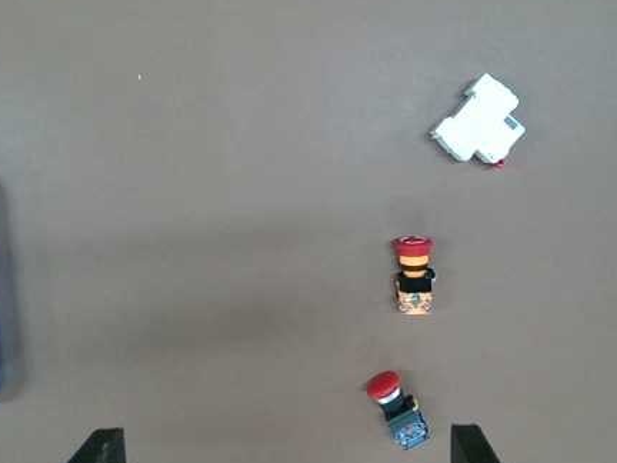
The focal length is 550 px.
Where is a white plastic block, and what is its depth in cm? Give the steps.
Location: (479, 122)
Opposite edges: (456, 159), (513, 93)
Span in the image = sqrt((513 - 456)**2 + (159 - 93)**2) = 87 px
True span ~ 8.3 cm
Distance = focal length * true span / span in the image = 550 * 8.3 / 87 = 52.5 cm
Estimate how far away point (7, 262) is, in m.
0.601
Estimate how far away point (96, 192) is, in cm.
58.6
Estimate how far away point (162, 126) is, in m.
0.575
